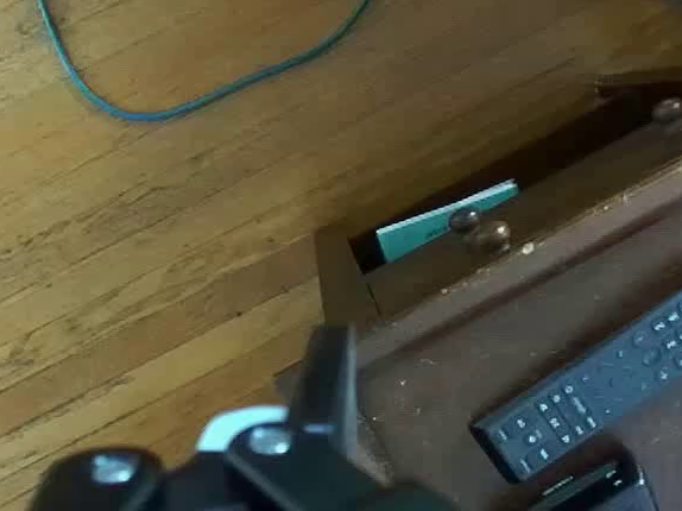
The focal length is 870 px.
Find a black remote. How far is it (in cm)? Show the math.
Position in the image: (632, 368)
Endpoints: (597, 345), (636, 406)
Size in pixels = √((636 - 597)² + (406 - 345)²) = 72 px
Physical size ≈ 4.6 cm
Depth = focal length · physical size / size in pixels = 870 · 4.6 / 72 = 55.6 cm
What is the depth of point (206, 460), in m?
0.118
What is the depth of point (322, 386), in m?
0.132
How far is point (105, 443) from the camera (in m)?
1.199
